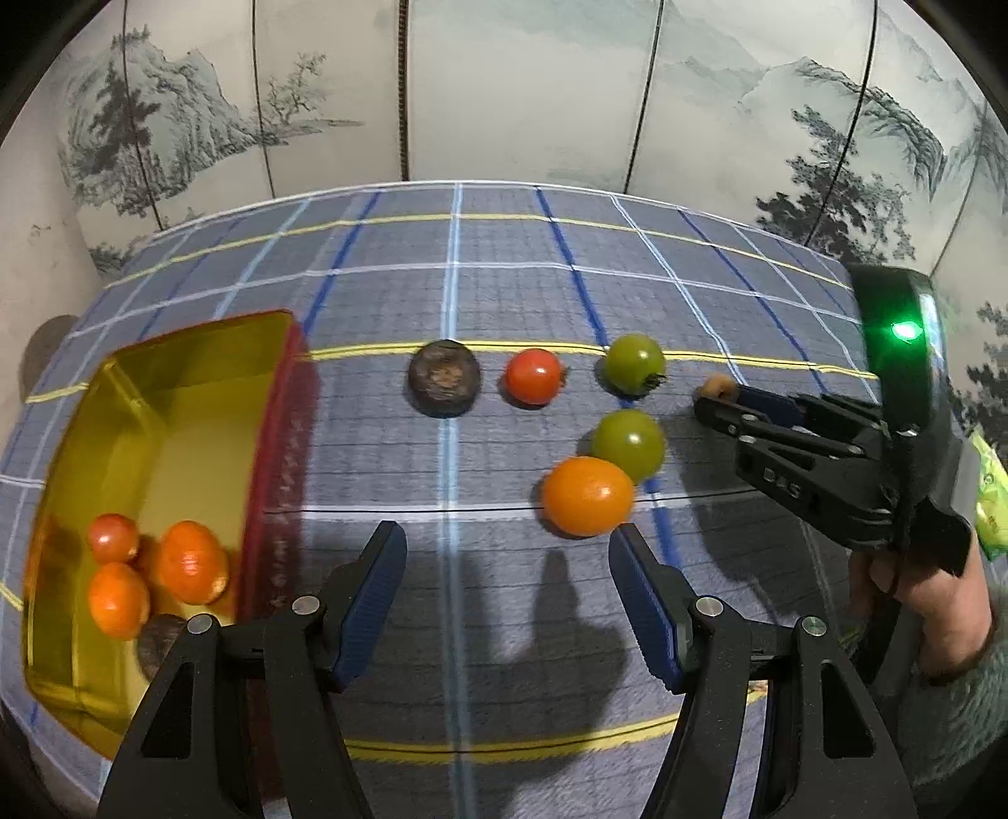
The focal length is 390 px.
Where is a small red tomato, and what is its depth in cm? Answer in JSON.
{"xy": [533, 377], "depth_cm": 19.9}
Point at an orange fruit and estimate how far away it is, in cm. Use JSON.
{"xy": [586, 493], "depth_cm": 15.2}
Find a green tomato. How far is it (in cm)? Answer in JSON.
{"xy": [628, 439], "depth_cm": 16.9}
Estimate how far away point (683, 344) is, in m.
0.263
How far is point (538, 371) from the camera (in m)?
0.199
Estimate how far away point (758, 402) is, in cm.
19.8
